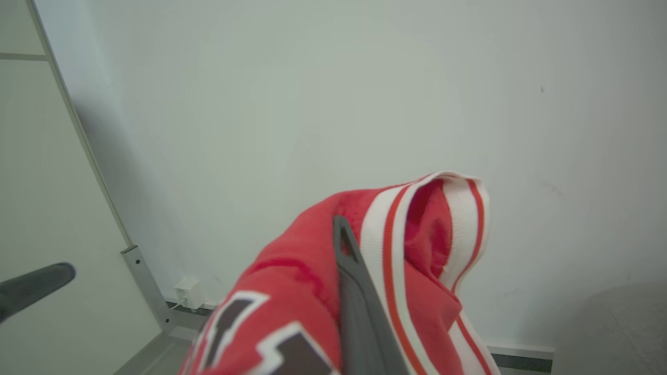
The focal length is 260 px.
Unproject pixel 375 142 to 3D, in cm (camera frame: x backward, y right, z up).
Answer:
(-49.6, 8.6, 12.9)

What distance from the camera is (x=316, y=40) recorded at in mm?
465

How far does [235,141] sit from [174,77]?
220mm

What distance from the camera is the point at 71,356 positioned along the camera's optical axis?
59.2 cm

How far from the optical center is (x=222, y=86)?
57.5 centimetres

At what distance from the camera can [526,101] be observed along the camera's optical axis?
15.13 inches

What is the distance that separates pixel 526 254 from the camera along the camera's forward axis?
46.9 centimetres

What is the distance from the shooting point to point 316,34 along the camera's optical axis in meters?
0.46

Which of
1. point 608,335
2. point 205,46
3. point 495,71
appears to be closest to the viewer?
point 608,335

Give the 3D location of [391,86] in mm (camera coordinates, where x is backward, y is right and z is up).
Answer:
(-448, 106, 218)

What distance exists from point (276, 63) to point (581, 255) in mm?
678

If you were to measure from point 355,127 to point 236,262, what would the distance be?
0.56 metres

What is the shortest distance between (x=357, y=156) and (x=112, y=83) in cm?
74.5

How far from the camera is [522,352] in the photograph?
53.7 cm

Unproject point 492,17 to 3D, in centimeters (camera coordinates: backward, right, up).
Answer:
(-36.1, 23.9, 28.4)

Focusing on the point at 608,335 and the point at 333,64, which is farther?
the point at 333,64

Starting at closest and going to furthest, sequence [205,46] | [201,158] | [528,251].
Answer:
[528,251]
[205,46]
[201,158]

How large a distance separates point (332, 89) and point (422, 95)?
0.17 m

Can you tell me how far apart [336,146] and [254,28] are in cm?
28.4

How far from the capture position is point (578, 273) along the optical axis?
0.45m

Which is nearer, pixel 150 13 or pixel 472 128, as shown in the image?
pixel 472 128

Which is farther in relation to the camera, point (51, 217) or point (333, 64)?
point (51, 217)

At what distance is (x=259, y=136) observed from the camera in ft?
1.93
